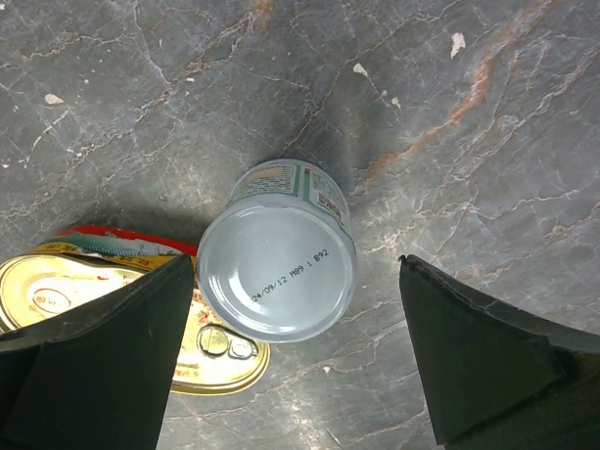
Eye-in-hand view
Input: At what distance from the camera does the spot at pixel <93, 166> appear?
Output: 8.3 inches
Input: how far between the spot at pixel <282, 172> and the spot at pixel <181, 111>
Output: 2.7 inches
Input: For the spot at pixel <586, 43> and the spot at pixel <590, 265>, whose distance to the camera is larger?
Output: the spot at pixel <590, 265>
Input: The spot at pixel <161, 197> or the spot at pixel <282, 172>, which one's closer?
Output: the spot at pixel <282, 172>
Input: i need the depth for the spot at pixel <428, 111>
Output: 7.7 inches
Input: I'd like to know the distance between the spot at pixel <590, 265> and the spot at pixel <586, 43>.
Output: 4.8 inches
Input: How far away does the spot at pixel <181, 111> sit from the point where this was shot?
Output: 7.9 inches
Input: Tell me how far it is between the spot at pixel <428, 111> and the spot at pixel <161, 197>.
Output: 6.0 inches
